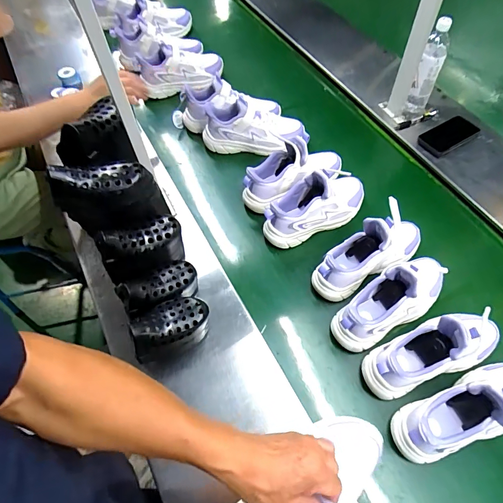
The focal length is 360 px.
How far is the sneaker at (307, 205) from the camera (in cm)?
75.8
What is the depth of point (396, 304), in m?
0.590
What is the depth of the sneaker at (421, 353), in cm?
58.5
